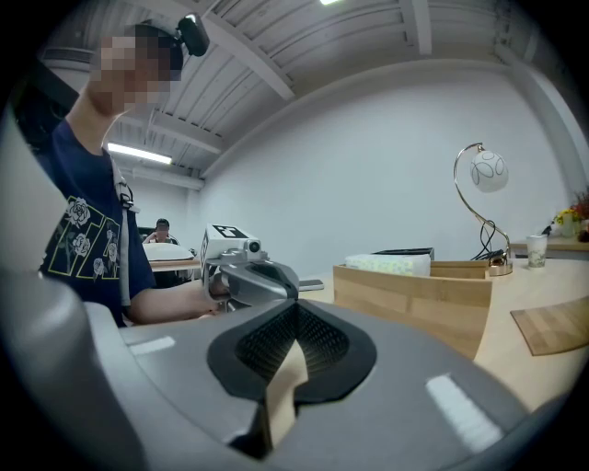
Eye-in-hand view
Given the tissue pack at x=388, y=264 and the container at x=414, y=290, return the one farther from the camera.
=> the tissue pack
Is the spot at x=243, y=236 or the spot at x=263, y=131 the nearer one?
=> the spot at x=243, y=236
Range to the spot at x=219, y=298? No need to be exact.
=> 190 millimetres
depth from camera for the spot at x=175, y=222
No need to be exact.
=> 2785 millimetres
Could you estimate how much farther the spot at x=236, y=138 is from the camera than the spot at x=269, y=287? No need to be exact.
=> 1862 millimetres
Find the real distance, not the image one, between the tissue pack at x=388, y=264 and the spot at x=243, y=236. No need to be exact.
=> 242 millimetres
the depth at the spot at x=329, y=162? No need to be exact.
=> 1191 millimetres
